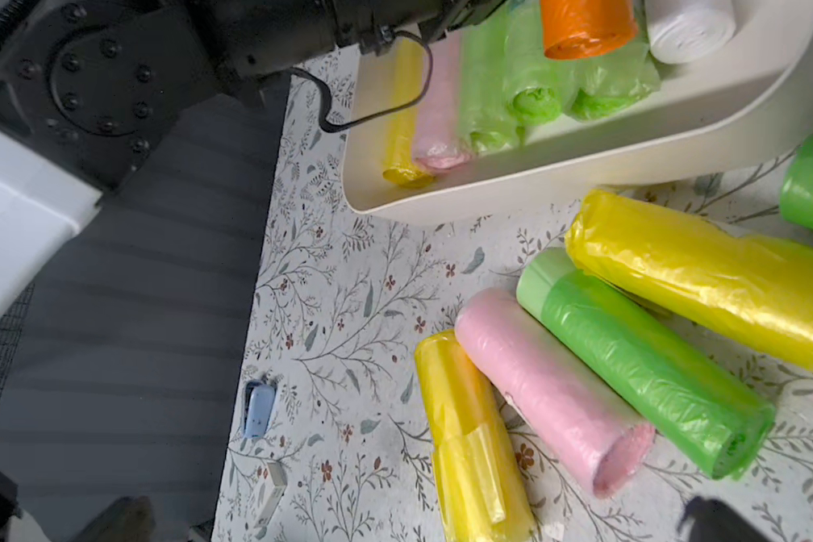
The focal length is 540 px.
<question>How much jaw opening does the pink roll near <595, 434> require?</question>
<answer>~4.5 cm</answer>
